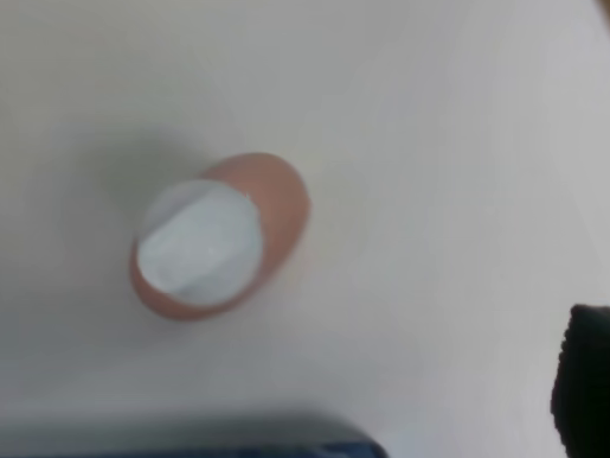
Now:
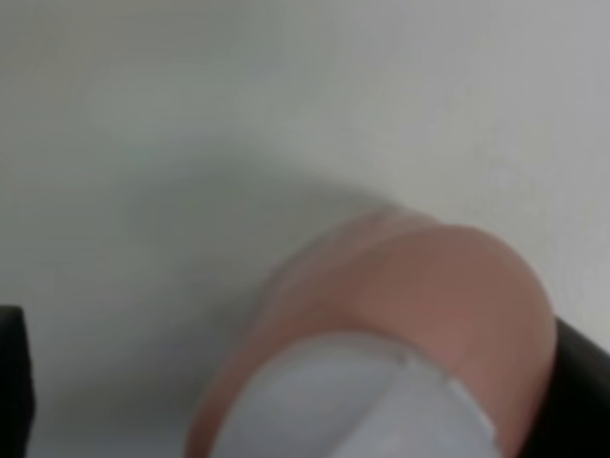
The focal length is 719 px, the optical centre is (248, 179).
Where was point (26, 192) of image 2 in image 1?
[31, 155]
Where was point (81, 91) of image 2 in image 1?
[71, 95]
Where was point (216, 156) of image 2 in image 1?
[154, 140]
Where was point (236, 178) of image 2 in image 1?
[165, 154]
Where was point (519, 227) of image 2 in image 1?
[332, 193]
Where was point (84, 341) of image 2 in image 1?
[61, 249]
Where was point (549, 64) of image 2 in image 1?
[354, 100]
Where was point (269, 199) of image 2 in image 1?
[185, 169]
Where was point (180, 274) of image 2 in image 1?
[126, 211]
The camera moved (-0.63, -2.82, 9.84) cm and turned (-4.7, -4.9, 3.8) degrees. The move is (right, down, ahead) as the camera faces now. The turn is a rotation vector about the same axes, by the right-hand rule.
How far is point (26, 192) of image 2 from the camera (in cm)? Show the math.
In image 1: (31, 155)
Lens distortion: small
With the camera's turn undone = (31, 155) rotated by (4.7, 4.9, -3.8) degrees = (93, 109)
Parallax in y = 109 - 192 = -83 px
Pixels from centre = 109 - 179 = -70 px
Depth = (focal length * move down - pixels from centre * move ahead) / parallax = (719 * (-2.82) - (-70) * 9.84) / (-83) = (-2027.58 - (-688.8)) / (-83) = -1338.78 / (-83) = 16.1 cm
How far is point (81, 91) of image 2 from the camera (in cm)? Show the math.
In image 1: (71, 95)
Lens distortion: small
With the camera's turn undone = (71, 95) rotated by (4.7, 4.9, -3.8) degrees = (126, 46)
Parallax in x = 126 - 81 = 45 px
Pixels from centre = 126 - 248 = -122 px
Depth = (focal length * move right - pixels from centre * move ahead) / parallax = (719 * (-0.63) - (-122) * 9.84) / 45 = (-452.97 - (-1200.48)) / 45 = 747.51 / 45 = 16.6 cm
